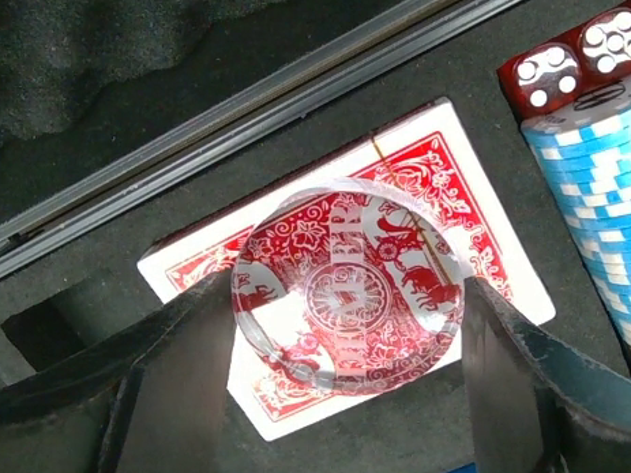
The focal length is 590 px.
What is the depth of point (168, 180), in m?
0.148
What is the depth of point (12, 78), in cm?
13.3
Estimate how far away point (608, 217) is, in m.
0.137
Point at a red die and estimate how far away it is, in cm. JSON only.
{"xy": [539, 75], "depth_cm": 14.3}
